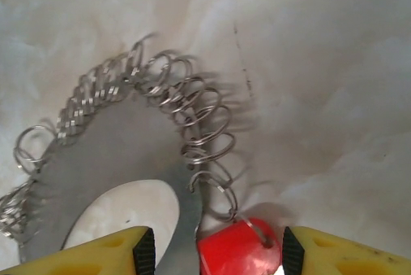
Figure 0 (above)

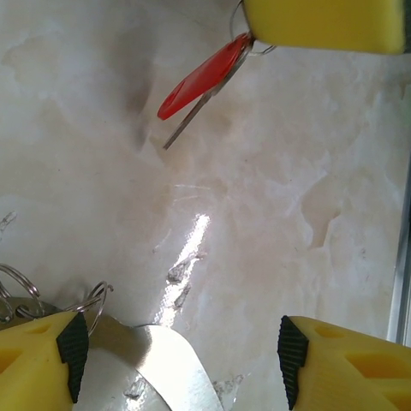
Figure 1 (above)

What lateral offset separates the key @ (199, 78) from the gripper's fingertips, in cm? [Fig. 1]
Approximately 0.5 centimeters right.

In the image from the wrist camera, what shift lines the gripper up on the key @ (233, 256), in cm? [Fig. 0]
Go 0.6 centimeters right and 2.7 centimeters down.

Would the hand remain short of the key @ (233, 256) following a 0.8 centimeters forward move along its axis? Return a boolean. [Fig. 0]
true

